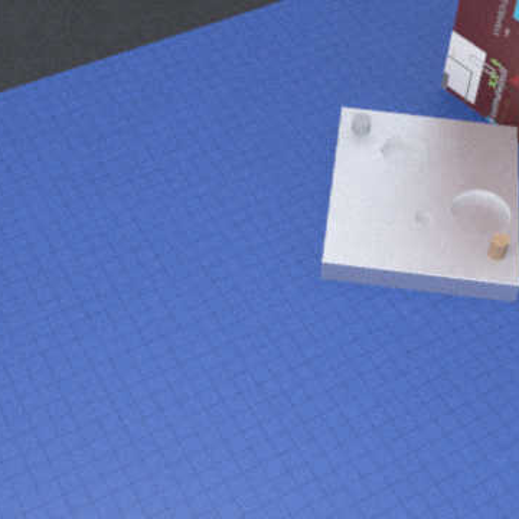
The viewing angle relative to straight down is 38 deg.
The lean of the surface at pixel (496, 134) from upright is 90 deg.
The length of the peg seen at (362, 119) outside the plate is 0.8 centimetres.
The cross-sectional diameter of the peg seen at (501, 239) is 1.0 centimetres.
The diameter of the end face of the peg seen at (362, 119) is 1.2 centimetres.
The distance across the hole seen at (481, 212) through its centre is 3.5 centimetres.
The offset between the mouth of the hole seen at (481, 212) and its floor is 0.5 centimetres.
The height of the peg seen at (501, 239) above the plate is 1.3 centimetres.
